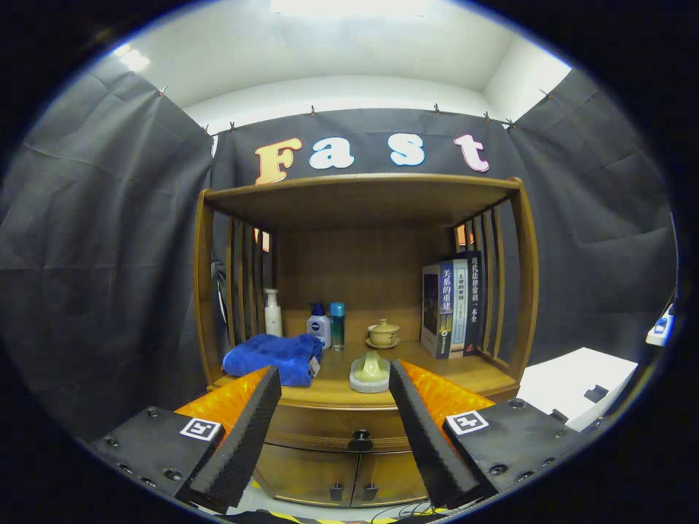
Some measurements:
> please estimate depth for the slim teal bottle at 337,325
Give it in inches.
The z-distance from the camera to the slim teal bottle at 337,325 is 22.8 inches.
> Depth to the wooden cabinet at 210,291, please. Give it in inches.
The wooden cabinet at 210,291 is at a depth of 14.3 inches.
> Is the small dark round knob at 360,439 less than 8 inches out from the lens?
nope
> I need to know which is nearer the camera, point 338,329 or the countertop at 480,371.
Point 338,329 and the countertop at 480,371 differ in depth, and the closer of them is the countertop at 480,371.
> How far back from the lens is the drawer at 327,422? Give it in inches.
The distance between the camera and the drawer at 327,422 comes out to 11.4 inches.
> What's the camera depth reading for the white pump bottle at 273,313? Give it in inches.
The image puts the white pump bottle at 273,313 at a depth of 22.7 inches.
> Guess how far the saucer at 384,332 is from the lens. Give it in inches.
The camera is separated from the saucer at 384,332 by 22.0 inches.
